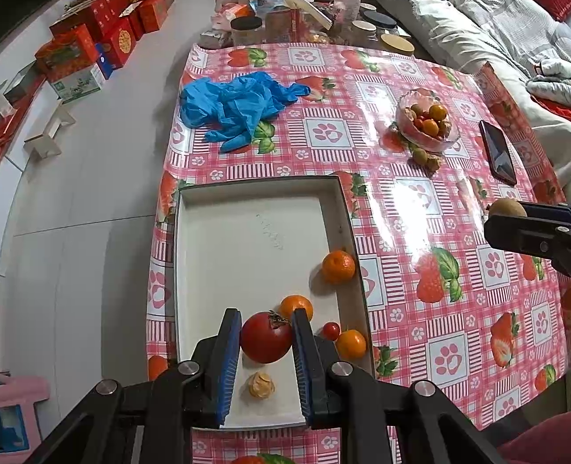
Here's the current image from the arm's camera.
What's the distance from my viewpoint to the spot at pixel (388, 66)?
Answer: Approx. 52.6 cm
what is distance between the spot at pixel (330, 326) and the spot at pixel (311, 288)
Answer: Approx. 5.3 cm
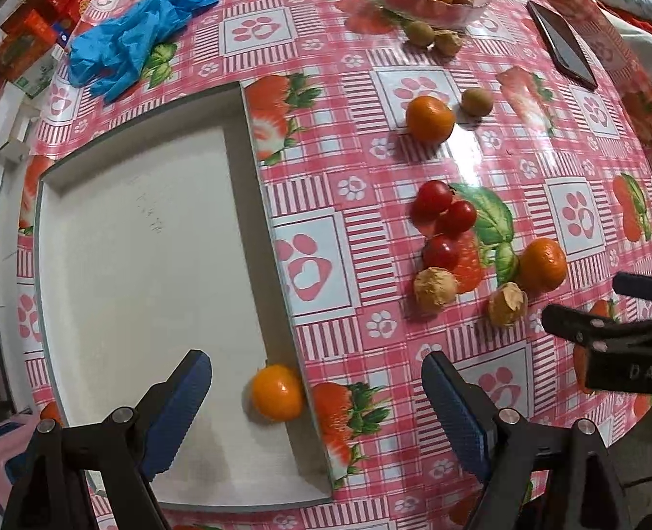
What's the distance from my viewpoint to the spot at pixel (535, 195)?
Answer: Approx. 20.1 cm
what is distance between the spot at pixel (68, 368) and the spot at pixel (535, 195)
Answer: Approx. 42.0 cm
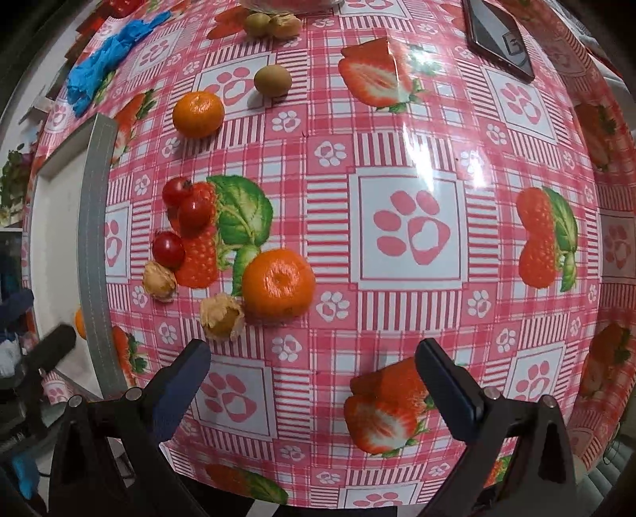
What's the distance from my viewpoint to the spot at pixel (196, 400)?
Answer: Approx. 16.7 cm
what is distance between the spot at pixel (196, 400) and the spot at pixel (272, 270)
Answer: Approx. 13.9 cm
